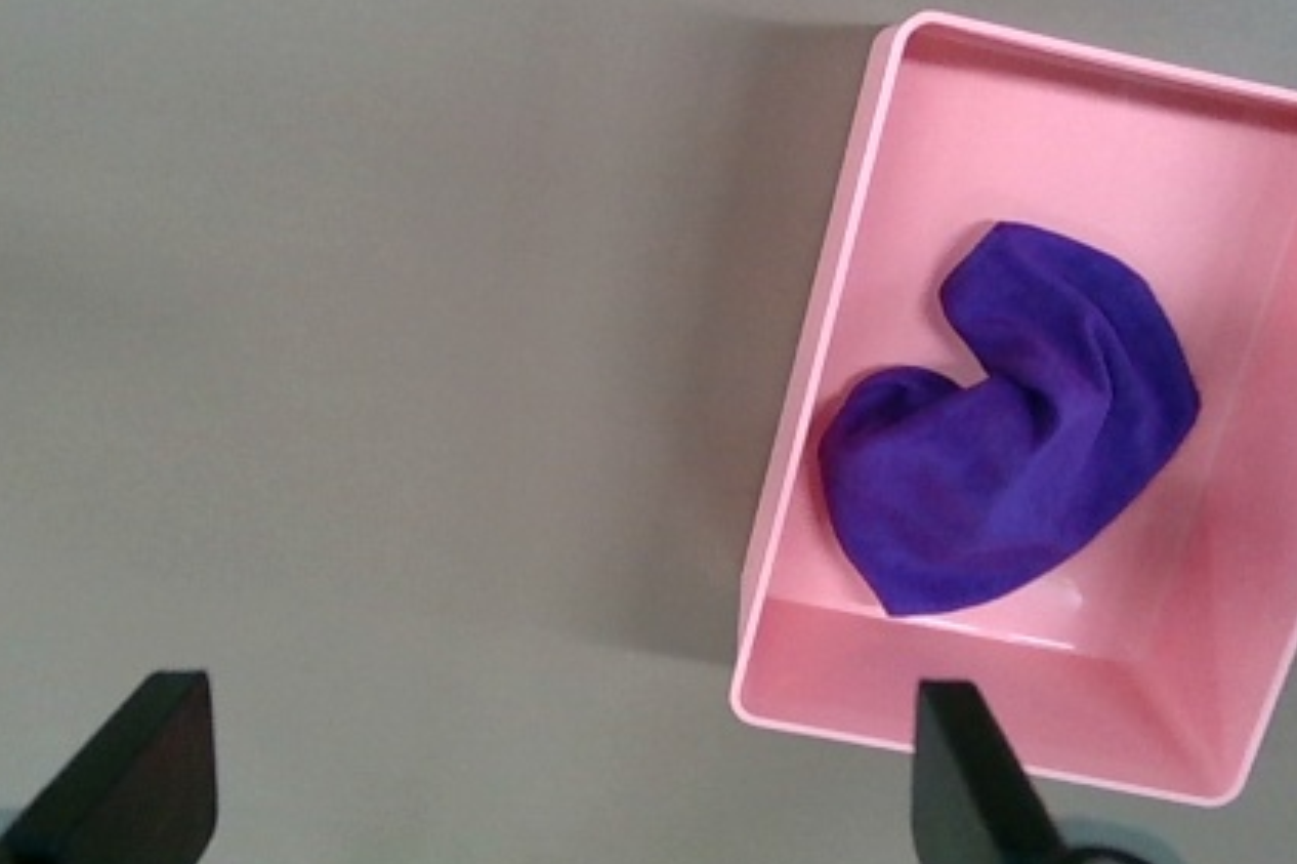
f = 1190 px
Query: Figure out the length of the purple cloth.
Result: Approx. 7.9 inches
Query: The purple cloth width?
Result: Approx. 4.7 inches
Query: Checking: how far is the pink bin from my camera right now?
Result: Approx. 22.7 inches
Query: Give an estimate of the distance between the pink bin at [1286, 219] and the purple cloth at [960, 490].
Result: Approx. 8.2 inches
